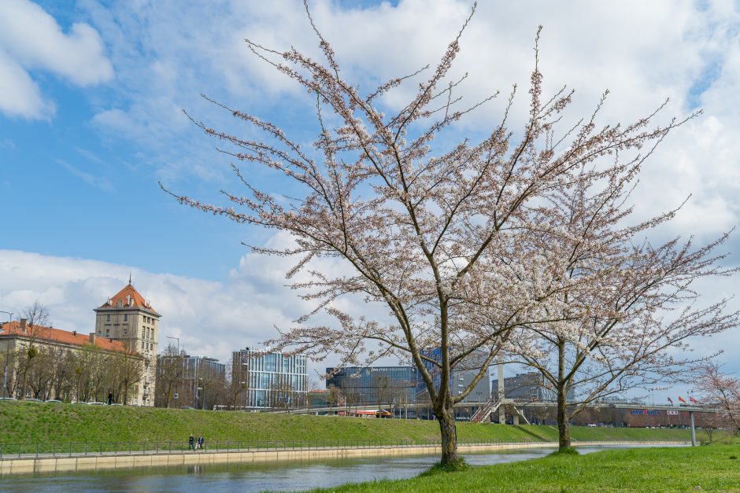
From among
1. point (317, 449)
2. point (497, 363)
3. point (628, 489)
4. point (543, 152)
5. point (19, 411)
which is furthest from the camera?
point (317, 449)

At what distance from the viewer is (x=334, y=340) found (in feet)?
52.3

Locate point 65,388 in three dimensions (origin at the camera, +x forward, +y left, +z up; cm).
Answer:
(7831, 4049, -1896)

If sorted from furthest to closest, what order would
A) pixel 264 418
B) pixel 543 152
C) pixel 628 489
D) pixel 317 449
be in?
pixel 264 418 > pixel 317 449 > pixel 543 152 > pixel 628 489

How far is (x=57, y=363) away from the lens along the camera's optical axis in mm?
79062

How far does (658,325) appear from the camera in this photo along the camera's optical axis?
22094 mm

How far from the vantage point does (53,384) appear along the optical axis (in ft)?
260

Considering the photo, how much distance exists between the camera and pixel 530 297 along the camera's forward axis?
13.6 m

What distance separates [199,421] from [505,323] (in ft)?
167

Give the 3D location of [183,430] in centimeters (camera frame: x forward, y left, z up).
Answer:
(5475, 1732, -1714)

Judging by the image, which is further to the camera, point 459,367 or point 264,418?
point 264,418

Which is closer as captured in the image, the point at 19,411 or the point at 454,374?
the point at 454,374

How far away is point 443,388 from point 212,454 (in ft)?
113

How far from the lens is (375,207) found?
1493 centimetres

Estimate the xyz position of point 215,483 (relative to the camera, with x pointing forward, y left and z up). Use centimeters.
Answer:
(2909, 765, -1175)

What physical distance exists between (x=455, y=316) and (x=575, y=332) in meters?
4.03

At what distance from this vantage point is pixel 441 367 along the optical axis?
16297 mm

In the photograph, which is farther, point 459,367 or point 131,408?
point 131,408

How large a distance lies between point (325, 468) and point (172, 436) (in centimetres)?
1960

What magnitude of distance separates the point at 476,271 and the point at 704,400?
49562 millimetres

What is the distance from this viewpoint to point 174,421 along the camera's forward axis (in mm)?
55656

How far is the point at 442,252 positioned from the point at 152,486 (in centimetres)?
1996

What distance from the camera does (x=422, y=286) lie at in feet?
51.7
